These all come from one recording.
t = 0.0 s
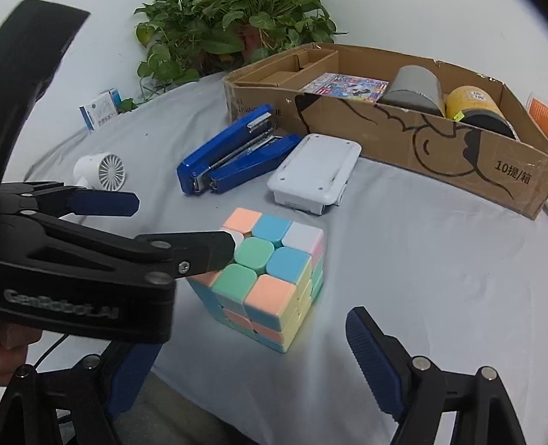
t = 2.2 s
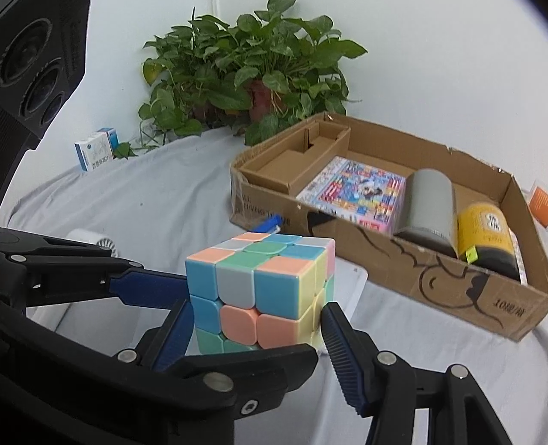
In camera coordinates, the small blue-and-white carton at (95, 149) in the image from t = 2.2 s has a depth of 50.6cm.
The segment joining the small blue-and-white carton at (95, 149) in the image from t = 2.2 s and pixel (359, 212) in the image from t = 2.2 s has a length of 58.8cm.
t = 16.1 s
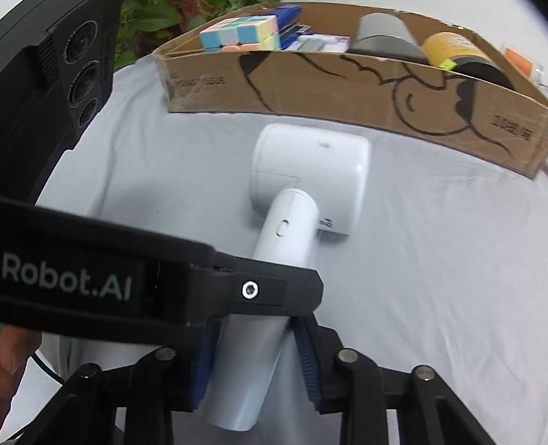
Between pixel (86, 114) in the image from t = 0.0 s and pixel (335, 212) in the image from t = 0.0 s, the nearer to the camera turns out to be pixel (335, 212) in the image from t = 0.0 s.
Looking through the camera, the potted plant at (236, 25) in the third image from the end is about 50.8cm away.
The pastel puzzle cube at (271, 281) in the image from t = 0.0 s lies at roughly 11.9cm from the camera.
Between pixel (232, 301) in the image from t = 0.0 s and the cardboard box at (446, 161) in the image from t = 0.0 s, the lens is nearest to pixel (232, 301) in the image from t = 0.0 s.
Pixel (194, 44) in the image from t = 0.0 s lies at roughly 56.5cm from the camera.
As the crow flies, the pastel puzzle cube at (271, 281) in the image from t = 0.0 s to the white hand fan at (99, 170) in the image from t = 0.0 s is 27.7cm.
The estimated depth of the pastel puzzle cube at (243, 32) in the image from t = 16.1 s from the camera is 18.1cm.
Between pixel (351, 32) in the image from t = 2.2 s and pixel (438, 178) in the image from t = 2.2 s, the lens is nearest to pixel (438, 178) in the image from t = 2.2 s.
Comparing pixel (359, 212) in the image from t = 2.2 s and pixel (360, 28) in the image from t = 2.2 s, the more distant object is pixel (360, 28) in the image from t = 2.2 s.
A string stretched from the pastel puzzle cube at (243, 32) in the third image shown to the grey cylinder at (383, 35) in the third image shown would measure 11.4cm.
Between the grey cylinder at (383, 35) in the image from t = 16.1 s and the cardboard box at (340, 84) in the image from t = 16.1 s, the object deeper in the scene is the cardboard box.
